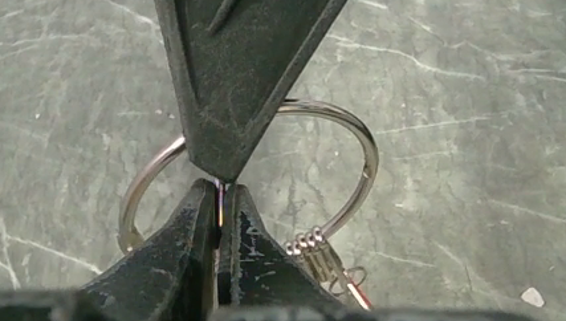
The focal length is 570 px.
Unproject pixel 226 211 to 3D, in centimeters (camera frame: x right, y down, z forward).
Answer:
(-1.2, 1.1, 12.1)

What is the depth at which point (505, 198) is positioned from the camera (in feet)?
1.082

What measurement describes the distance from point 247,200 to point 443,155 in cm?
25.1

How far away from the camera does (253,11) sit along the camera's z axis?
0.451 ft

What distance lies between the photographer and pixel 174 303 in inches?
2.85

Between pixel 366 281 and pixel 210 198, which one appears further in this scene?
pixel 366 281

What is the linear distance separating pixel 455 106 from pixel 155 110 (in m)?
0.221

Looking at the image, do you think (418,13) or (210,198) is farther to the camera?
(418,13)

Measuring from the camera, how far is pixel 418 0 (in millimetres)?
442

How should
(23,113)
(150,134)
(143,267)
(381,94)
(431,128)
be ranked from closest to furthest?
(143,267) → (431,128) → (381,94) → (150,134) → (23,113)

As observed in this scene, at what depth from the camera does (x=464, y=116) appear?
0.369m

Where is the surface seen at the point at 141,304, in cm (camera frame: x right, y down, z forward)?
(-1.8, 1.8, 7.4)

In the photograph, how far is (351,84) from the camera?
0.408 meters

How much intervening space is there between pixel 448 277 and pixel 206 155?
213 mm

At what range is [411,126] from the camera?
0.374 meters

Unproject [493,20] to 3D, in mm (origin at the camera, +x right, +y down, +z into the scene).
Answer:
(150, -100, 411)

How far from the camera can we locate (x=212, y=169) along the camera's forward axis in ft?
0.455

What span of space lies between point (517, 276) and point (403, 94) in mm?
141

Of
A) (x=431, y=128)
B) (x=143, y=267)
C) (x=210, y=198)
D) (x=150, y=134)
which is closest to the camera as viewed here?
(x=143, y=267)

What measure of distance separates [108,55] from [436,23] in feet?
0.922

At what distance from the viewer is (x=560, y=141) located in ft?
1.122

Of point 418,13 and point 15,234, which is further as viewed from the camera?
point 418,13

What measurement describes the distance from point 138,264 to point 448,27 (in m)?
0.373
